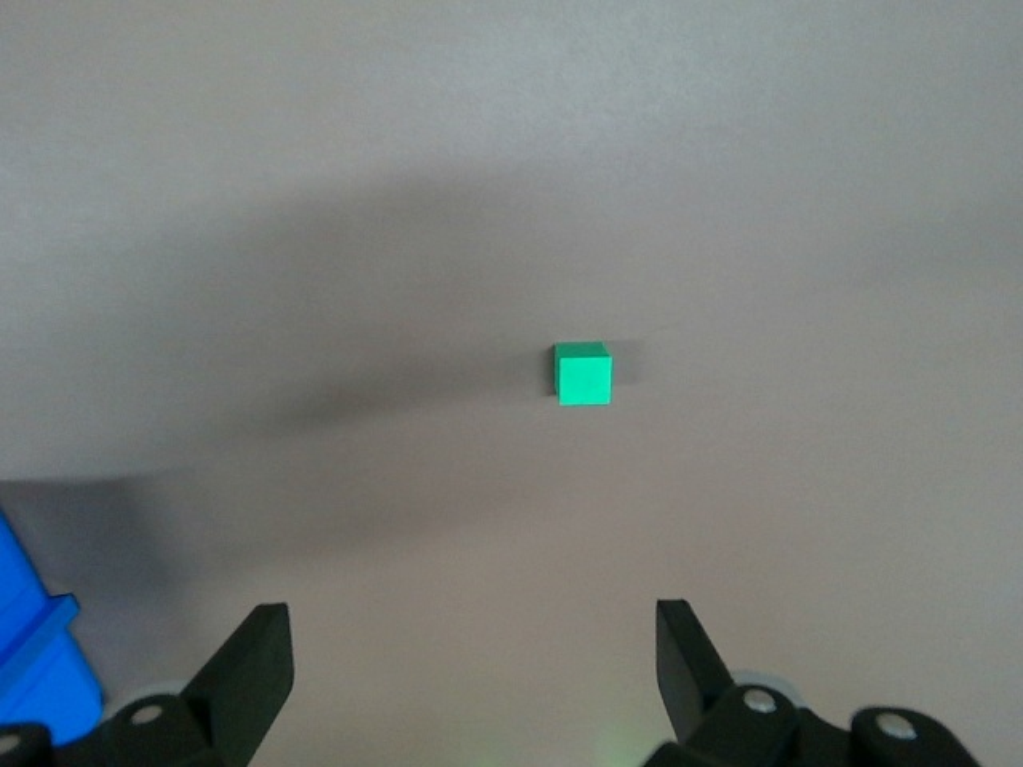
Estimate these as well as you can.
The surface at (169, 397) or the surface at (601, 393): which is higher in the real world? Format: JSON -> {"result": "surface at (601, 393)"}
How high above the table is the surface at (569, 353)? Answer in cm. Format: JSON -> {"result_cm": 2.1}
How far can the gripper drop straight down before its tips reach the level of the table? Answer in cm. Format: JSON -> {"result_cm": 29.6}
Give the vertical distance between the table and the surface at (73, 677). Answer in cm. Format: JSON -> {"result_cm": 2.2}
